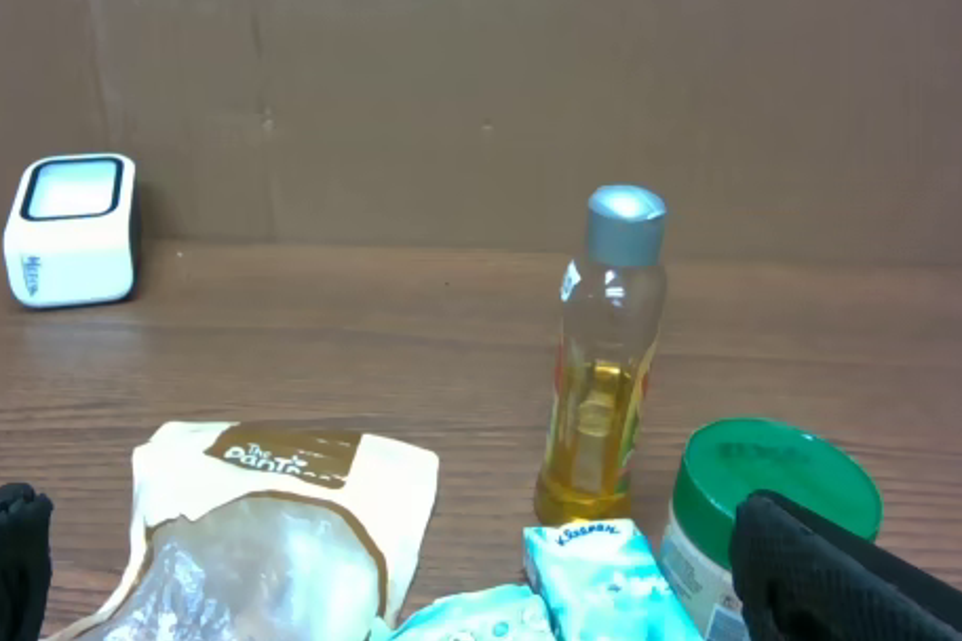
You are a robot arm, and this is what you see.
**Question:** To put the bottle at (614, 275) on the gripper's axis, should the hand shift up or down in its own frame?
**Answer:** down

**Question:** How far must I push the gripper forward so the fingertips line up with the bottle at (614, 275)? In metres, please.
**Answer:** 0.180 metres

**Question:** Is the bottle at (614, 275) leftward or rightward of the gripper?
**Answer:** right

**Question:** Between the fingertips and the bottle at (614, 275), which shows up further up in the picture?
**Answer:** the bottle at (614, 275)

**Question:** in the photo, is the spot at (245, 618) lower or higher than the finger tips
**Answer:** lower

